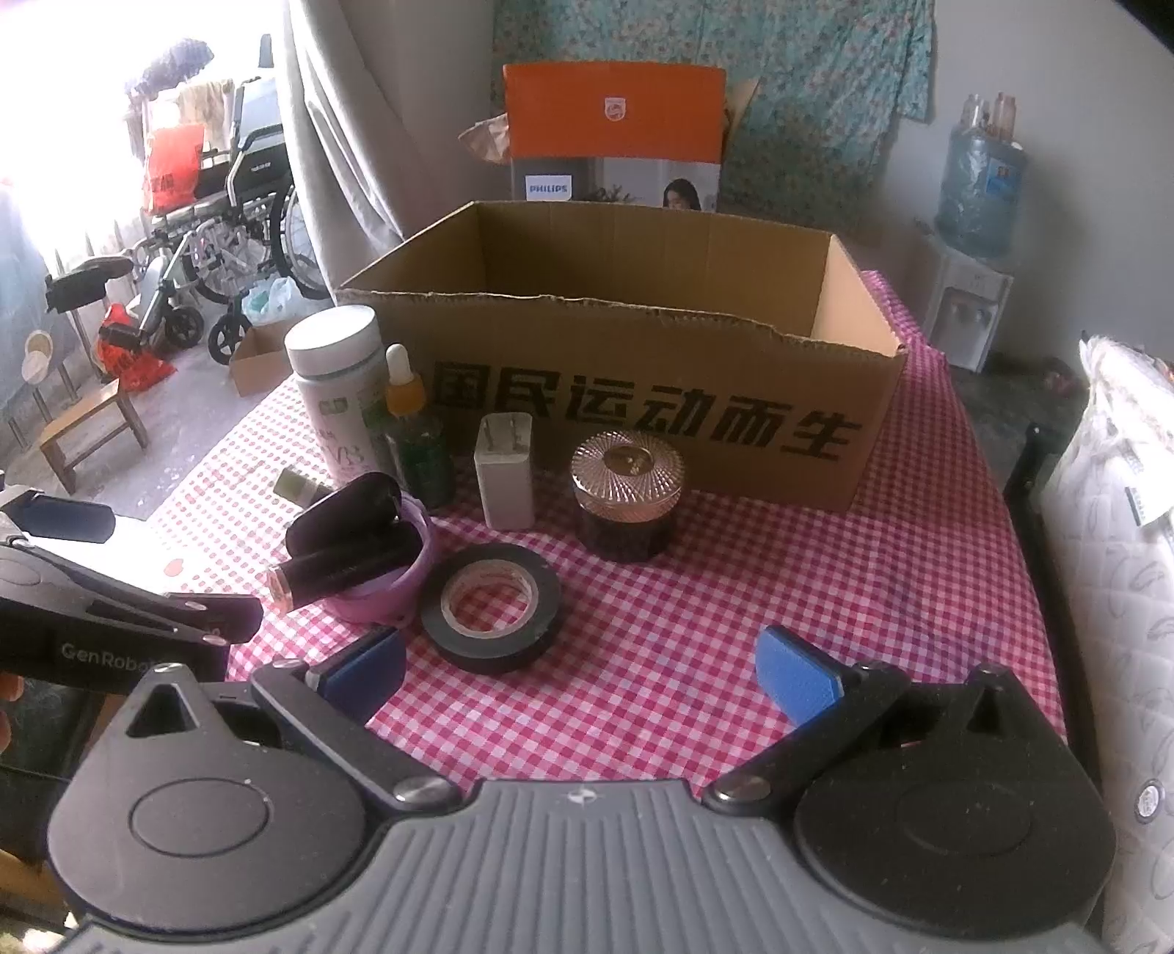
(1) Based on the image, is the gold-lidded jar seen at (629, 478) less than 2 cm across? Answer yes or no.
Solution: No
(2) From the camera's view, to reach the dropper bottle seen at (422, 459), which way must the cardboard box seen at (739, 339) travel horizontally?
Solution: Left
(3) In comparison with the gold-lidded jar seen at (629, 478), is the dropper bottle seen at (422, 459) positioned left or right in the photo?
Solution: Left
